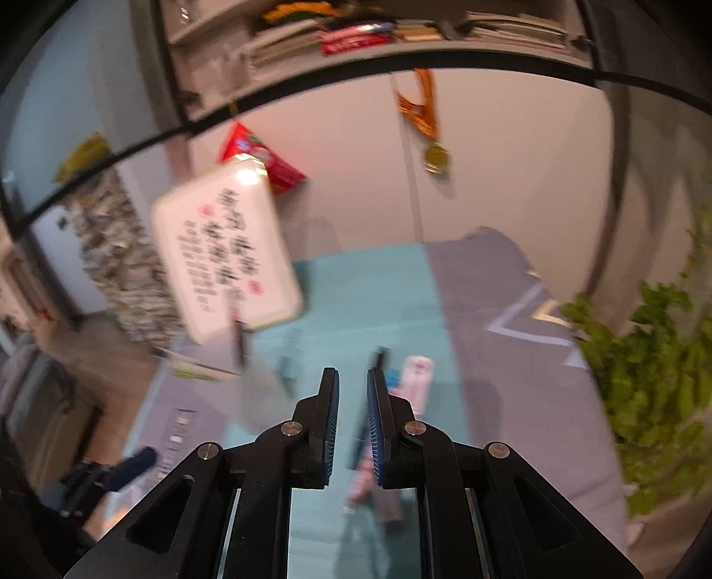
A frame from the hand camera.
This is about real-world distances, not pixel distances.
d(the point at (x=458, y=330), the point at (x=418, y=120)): 420 mm
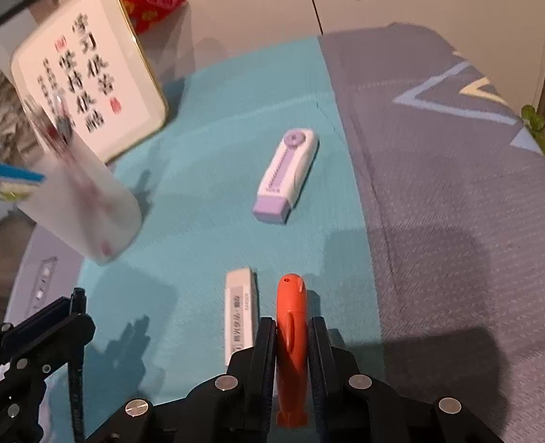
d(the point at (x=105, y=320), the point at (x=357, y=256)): 188 mm
